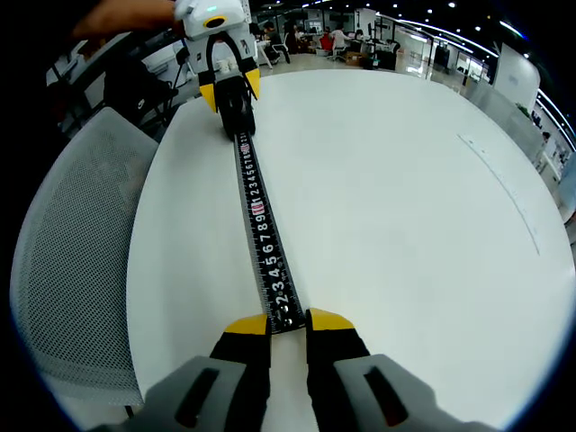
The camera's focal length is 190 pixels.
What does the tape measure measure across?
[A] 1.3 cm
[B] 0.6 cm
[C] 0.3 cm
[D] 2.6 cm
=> D
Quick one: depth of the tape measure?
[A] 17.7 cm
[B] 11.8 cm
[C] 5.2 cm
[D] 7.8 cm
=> B
